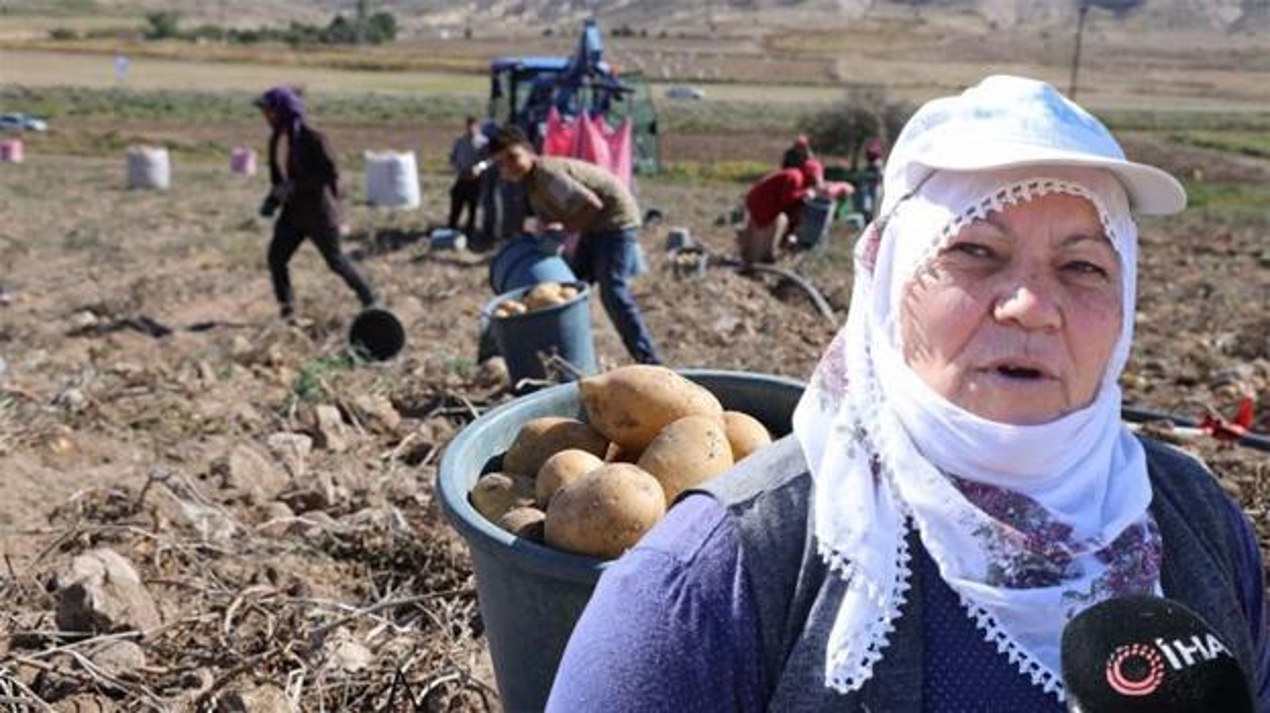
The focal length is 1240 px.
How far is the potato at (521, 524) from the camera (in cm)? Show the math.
Edges: (497, 522), (544, 522)
Real size ≈ 9.1 cm
Size in pixels = 544 - 497 = 47 px
Distance from the camera = focal length × real size / size in pixels = 1240 × 9.1 / 47 = 240.1 cm
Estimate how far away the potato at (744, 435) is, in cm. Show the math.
Edges: (726, 410), (748, 455)
Real size ≈ 10.9 cm
Size in pixels = √((748 - 726)² + (455 - 410)²) = 50 px
Distance from the camera = focal length × real size / size in pixels = 1240 × 10.9 / 50 = 270.3 cm
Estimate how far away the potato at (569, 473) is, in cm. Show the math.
Edges: (537, 503), (601, 457)
Real size ≈ 16.0 cm
Size in pixels = √((601 - 537)² + (503 - 457)²) = 79 px
Distance from the camera = focal length × real size / size in pixels = 1240 × 16.0 / 79 = 251.1 cm
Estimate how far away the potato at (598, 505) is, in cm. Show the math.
Edges: (546, 511), (666, 511)
Real size ≈ 21.9 cm
Size in pixels = 666 - 546 = 120 px
Distance from the camera = focal length × real size / size in pixels = 1240 × 21.9 / 120 = 226.3 cm
